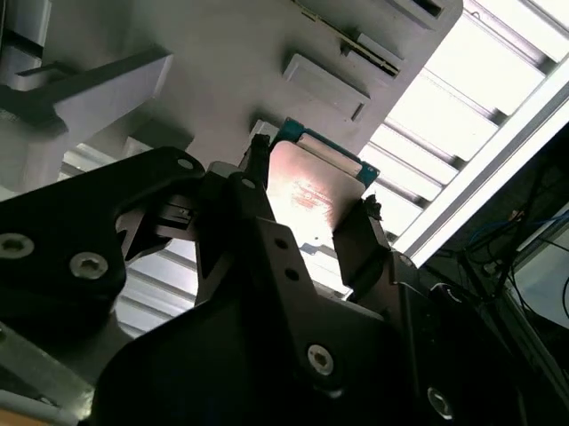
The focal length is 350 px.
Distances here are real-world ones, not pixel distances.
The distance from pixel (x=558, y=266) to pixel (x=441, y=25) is 1305 millimetres.
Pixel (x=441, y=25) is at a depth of 208 millimetres.
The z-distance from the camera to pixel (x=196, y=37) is 220 millimetres.
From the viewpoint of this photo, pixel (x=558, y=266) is 1170 millimetres away.
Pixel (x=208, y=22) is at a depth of 215 millimetres.
